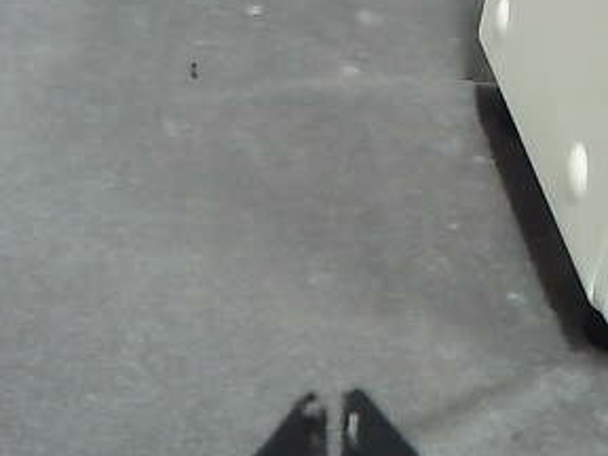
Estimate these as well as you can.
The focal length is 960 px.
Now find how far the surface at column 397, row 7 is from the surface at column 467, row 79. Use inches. 3.5 in
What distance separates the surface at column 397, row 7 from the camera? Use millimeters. 543 mm
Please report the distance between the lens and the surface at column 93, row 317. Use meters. 0.308 m
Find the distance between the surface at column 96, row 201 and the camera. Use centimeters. 36.0 cm
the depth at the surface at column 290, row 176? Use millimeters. 386 mm
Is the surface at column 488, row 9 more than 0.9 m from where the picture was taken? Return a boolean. false
